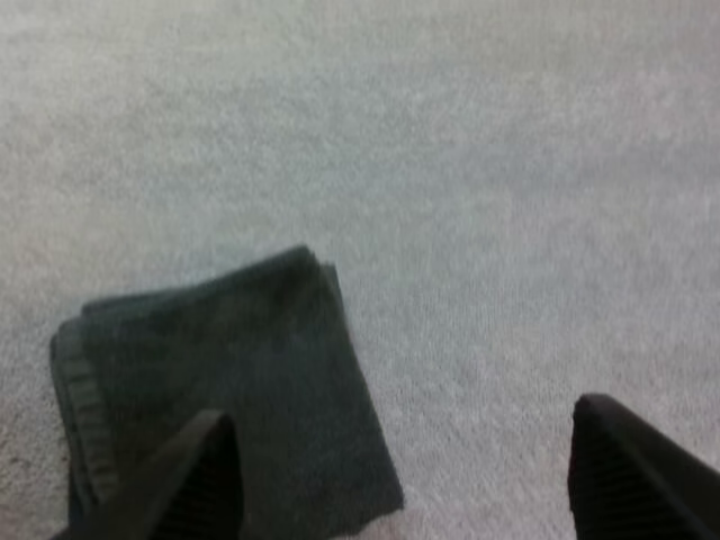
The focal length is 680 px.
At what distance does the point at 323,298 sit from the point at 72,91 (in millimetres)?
209

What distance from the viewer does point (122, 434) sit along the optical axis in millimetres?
326

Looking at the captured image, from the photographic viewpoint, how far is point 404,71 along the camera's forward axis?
456 millimetres

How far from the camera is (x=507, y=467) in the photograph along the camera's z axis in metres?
0.368

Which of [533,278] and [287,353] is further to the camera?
[533,278]

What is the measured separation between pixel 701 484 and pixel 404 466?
29.6 centimetres

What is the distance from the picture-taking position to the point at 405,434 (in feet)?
1.207

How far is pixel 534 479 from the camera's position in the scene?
0.367 metres

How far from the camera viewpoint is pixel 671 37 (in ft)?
1.617

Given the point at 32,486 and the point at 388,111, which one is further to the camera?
the point at 388,111

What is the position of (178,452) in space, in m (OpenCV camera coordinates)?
(-0.026, 0.023, 0.091)

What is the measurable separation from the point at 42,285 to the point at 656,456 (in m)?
0.364

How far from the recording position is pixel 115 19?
44.5cm

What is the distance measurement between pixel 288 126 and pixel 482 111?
12.7 centimetres

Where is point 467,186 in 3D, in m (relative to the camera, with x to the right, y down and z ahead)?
(0.058, -0.060, 0.430)

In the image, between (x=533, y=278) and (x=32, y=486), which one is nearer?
(x=32, y=486)

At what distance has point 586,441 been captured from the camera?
0.098m

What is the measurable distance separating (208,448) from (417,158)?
1.174 ft

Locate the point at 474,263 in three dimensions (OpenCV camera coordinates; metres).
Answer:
(0.059, -0.011, 0.411)

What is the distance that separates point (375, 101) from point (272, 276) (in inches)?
6.12

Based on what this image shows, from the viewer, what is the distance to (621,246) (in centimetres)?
42.6
